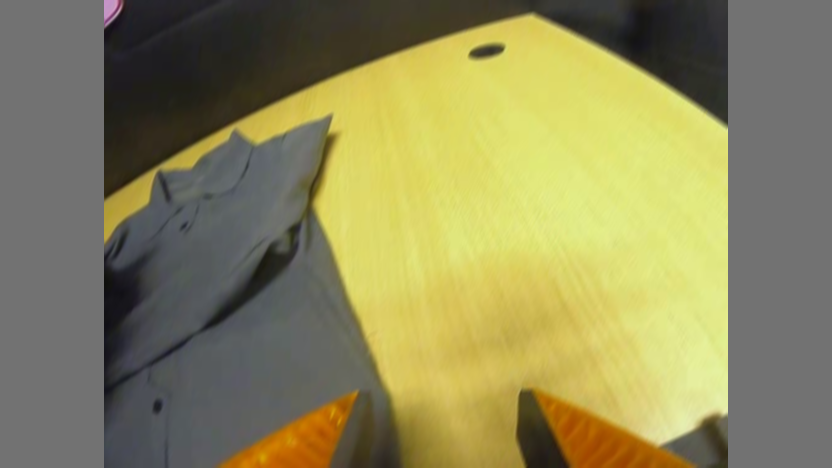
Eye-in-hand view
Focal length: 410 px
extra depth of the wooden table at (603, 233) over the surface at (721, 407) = 10.7 cm
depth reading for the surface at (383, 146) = 42.4 cm
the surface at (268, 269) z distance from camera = 32.7 cm
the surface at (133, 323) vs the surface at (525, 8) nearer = the surface at (133, 323)
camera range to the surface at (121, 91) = 49.2 cm
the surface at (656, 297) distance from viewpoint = 20.7 cm
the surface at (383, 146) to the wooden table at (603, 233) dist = 26.1 cm
